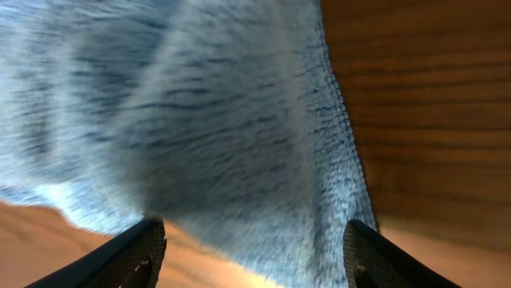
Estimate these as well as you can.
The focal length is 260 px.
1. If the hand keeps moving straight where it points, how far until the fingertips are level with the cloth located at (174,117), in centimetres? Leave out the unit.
4.6
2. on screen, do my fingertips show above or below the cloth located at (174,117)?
below
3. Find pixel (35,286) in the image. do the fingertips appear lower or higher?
higher
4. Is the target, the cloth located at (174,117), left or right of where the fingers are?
left
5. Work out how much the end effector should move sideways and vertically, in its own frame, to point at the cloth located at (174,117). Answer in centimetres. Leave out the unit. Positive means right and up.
-3.8, 3.1
